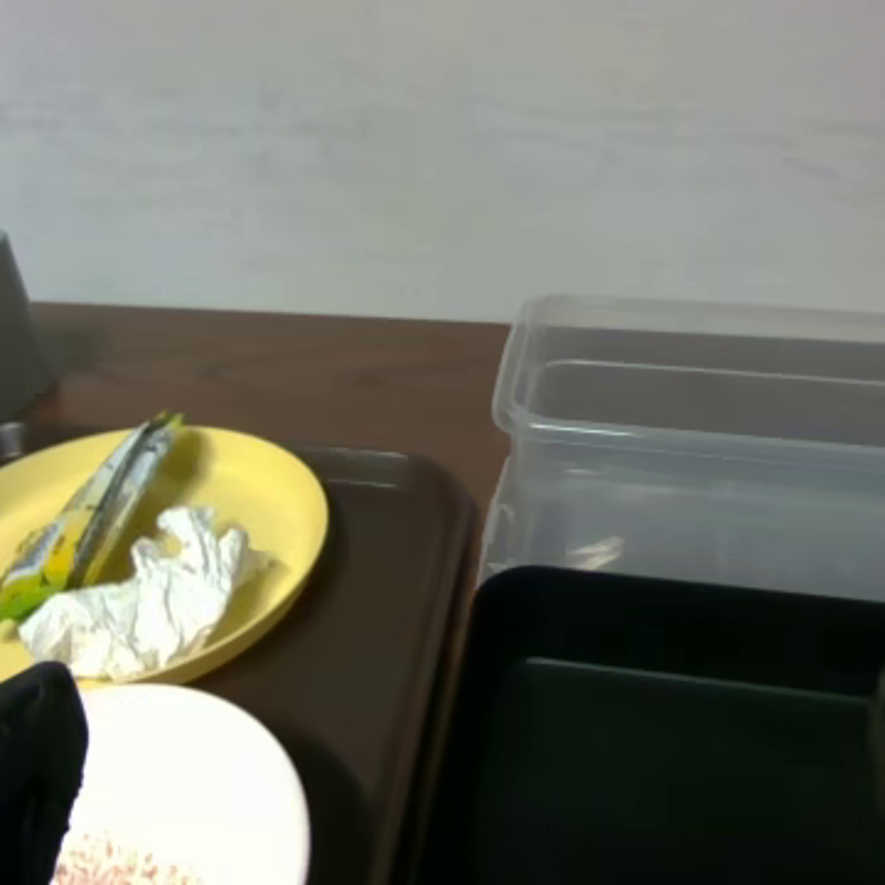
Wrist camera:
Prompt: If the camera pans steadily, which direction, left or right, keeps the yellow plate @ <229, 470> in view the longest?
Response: Left

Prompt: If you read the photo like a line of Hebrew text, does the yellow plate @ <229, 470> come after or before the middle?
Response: After

